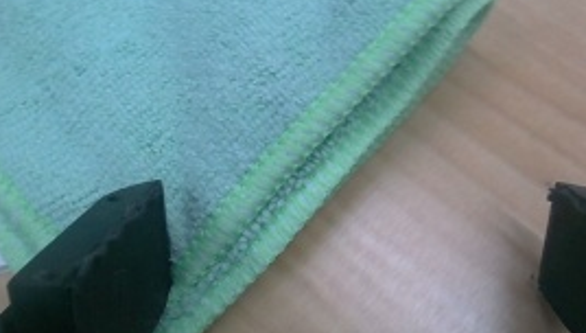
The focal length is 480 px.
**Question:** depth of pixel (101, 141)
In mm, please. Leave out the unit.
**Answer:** 97

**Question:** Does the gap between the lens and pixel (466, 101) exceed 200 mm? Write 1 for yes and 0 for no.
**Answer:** 0

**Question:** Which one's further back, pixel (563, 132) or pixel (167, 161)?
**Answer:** pixel (563, 132)

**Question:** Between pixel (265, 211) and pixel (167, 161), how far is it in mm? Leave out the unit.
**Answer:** 21

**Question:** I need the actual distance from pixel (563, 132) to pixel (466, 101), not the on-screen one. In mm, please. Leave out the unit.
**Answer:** 24

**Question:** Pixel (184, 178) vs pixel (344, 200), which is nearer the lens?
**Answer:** pixel (184, 178)

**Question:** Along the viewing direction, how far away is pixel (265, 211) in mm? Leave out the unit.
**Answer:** 88

